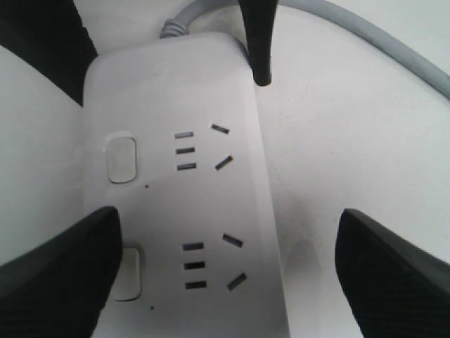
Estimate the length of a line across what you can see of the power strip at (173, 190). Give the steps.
Real size ≈ 6.5 cm
Opposite edges: (84, 197), (268, 184)
Size in pixels = √((268 - 84)² + (197 - 184)²) = 184 px
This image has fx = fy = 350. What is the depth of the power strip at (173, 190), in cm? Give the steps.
Distance = focal length · real size / size in pixels = 350 · 6.5 / 184 = 12.4 cm
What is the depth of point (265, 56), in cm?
13.0
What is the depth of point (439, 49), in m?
0.15
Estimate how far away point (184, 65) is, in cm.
13.1
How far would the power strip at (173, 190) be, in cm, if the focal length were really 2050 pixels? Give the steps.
Distance = focal length · real size / size in pixels = 2050 · 6.5 / 184 = 72.4 cm
